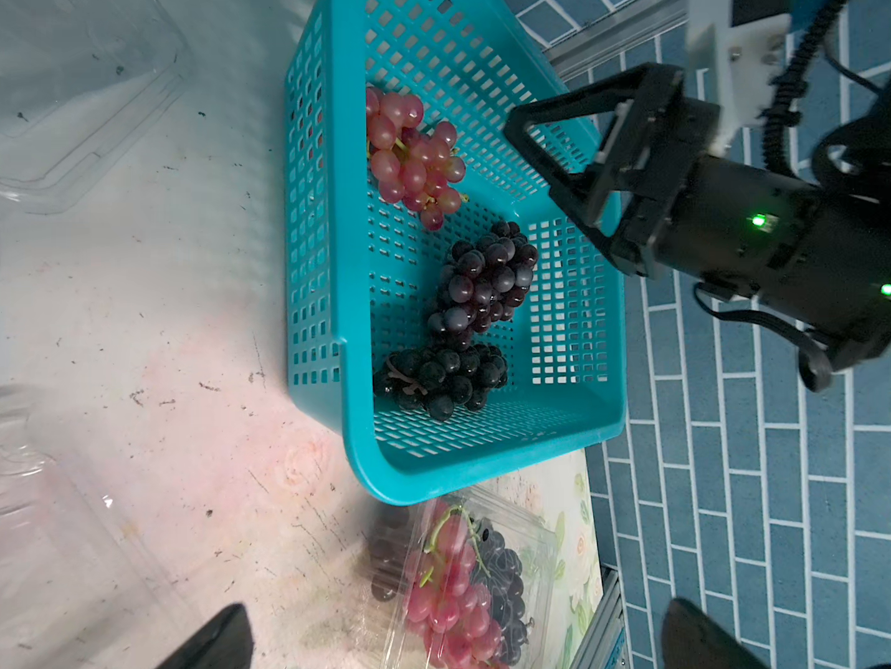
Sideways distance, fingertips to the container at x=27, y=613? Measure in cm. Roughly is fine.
17 to the left
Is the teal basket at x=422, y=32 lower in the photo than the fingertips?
no
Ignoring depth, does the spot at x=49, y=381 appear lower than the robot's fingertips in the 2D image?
no
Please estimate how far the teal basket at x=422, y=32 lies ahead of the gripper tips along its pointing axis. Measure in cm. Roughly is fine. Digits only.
24
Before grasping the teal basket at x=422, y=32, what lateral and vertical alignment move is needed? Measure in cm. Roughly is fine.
2 to the left / 14 up
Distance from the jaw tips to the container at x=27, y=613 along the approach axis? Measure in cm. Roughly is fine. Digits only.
4
